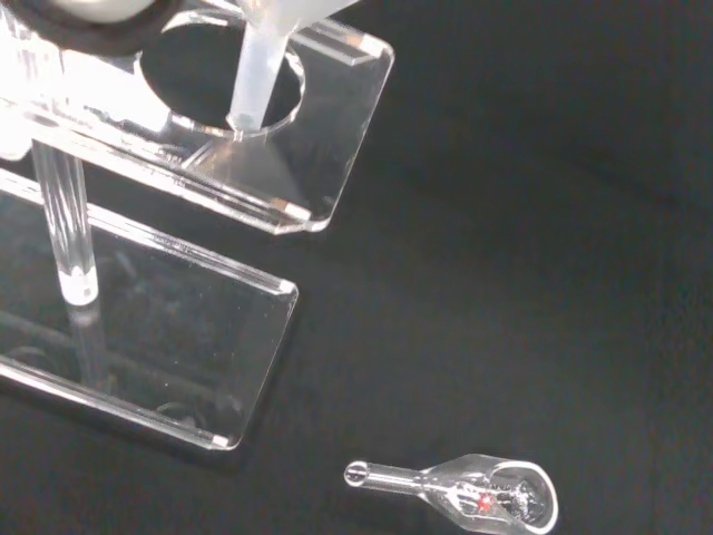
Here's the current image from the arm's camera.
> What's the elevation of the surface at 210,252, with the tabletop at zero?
0 millimetres
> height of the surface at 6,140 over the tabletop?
150 millimetres
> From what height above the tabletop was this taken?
330 millimetres
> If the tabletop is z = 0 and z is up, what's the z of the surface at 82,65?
182 millimetres
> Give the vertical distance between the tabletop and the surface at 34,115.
177 millimetres
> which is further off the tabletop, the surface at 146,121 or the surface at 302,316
The surface at 146,121
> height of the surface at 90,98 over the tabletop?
181 millimetres
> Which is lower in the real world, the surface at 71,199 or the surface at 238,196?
The surface at 71,199
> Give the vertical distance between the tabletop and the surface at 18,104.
177 millimetres
